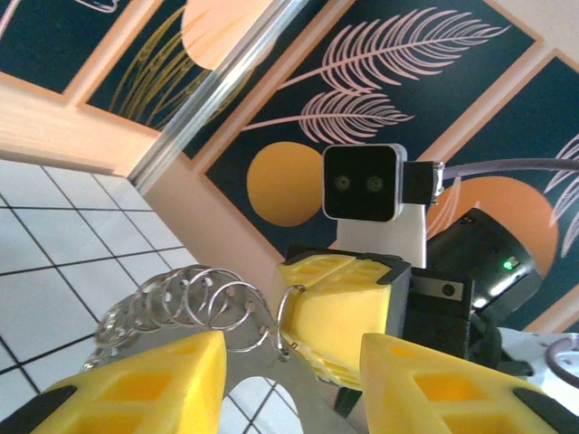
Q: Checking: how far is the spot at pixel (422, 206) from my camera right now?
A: About 19.2 centimeters from the camera.
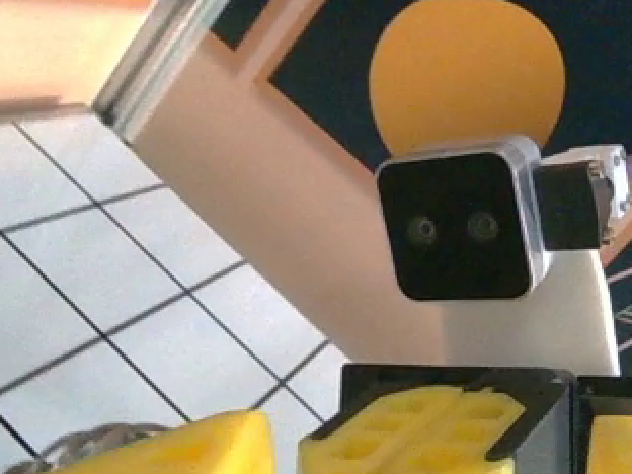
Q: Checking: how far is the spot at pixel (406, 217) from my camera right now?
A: About 22.3 centimeters from the camera.
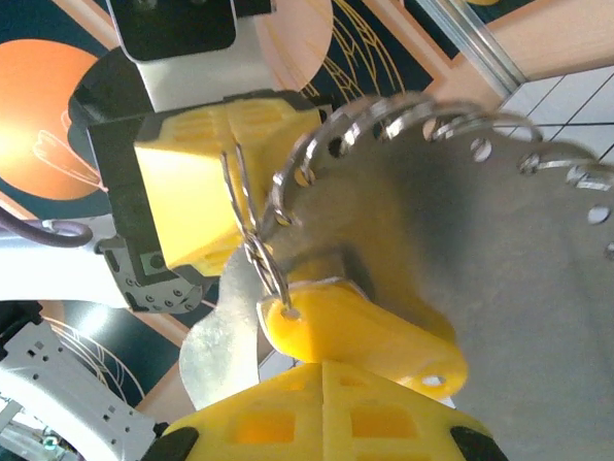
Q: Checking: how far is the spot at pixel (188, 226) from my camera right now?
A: About 10.0 centimeters from the camera.
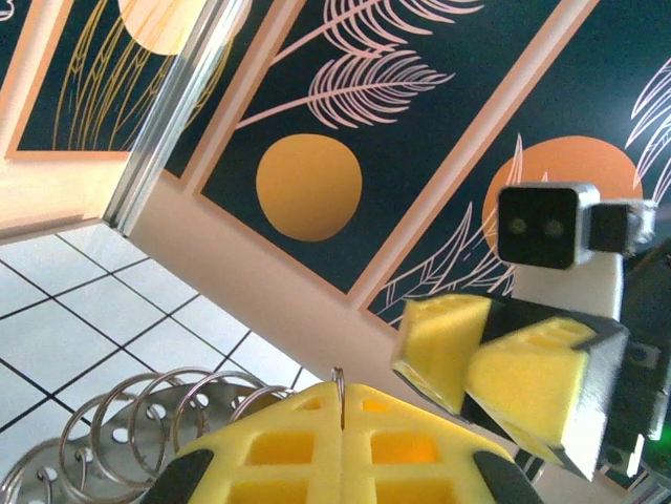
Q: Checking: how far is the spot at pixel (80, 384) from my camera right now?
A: About 40.7 centimeters from the camera.
